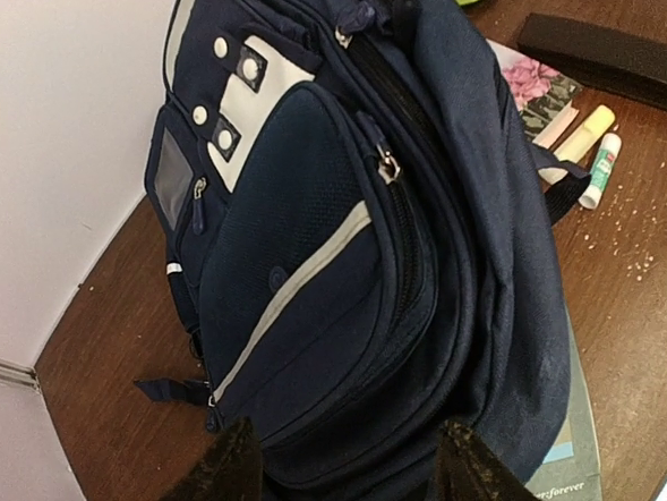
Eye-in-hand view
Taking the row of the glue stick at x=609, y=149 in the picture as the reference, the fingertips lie below it.
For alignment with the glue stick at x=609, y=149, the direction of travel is right.
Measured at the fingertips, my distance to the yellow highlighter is 15.3 inches.
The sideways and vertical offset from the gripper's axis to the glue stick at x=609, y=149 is 10.0 inches right and 1.7 inches up.
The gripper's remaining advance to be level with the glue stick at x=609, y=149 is 9.8 inches.
